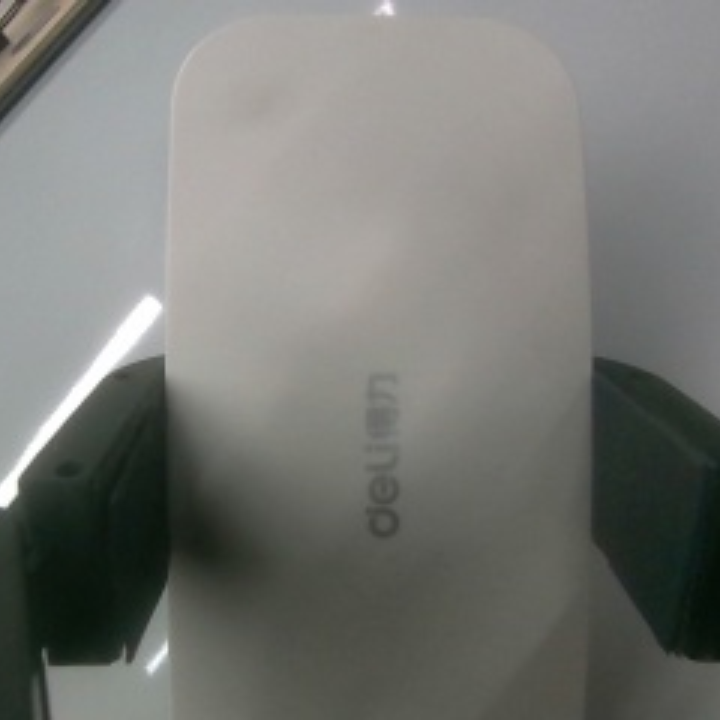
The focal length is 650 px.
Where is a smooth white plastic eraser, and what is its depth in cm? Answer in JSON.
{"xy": [379, 277], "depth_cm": 9.3}
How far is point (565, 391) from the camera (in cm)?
9.3
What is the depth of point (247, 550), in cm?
9.2
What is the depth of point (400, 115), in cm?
9.6
